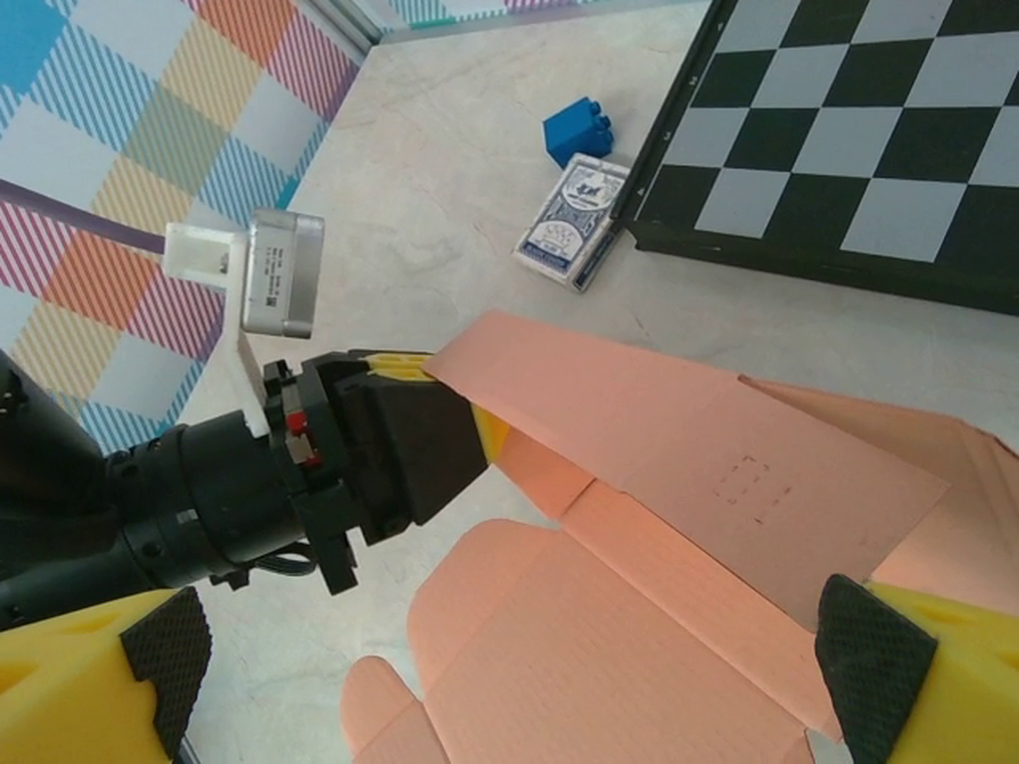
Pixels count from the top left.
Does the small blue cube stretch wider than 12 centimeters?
no
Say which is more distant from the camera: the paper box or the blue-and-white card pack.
the blue-and-white card pack
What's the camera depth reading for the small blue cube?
about 45.0 centimeters
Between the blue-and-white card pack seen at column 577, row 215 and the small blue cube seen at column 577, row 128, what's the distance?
about 6.8 centimeters
